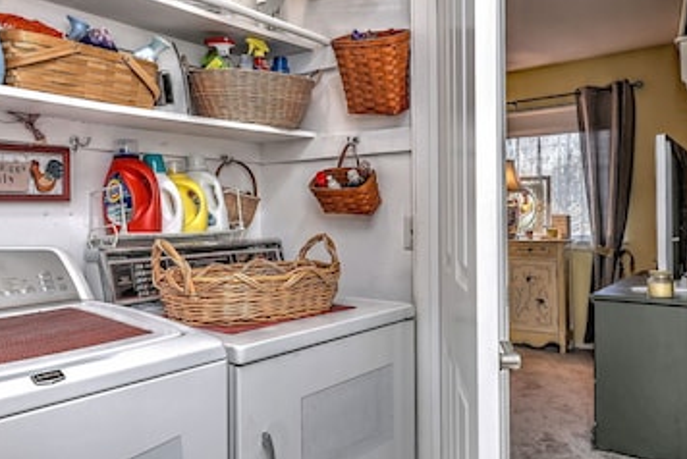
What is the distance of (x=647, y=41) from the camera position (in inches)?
173

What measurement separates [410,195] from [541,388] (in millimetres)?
2529

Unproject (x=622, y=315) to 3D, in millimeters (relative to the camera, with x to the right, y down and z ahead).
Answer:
(1337, 409, 2760)

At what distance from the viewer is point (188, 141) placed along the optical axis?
6.28ft

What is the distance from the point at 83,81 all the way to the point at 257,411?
88cm

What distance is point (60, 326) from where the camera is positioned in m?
1.22

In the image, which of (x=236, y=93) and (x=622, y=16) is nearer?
(x=236, y=93)

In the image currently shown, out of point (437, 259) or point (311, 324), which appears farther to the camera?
point (437, 259)

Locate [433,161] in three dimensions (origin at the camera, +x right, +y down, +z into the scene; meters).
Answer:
(0.27, -0.21, 1.70)

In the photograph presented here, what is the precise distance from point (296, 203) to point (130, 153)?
598mm

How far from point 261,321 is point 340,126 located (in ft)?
2.69

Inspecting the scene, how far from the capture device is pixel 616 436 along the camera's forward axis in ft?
9.06

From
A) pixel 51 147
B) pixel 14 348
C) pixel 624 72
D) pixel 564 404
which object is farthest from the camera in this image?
pixel 624 72

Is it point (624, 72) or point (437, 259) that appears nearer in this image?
point (437, 259)

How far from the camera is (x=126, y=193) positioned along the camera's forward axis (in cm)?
168

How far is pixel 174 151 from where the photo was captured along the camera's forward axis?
1.88 meters

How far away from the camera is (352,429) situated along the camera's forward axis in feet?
4.89

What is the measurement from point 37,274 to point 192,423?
2.03 feet

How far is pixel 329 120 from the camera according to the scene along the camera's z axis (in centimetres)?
198

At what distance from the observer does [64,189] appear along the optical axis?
160 cm

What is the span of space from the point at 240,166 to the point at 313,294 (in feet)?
2.48

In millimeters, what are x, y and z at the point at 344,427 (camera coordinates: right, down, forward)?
(2, 497, 1465)

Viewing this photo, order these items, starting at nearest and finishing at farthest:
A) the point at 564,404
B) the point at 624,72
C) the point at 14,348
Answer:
the point at 14,348 < the point at 564,404 < the point at 624,72
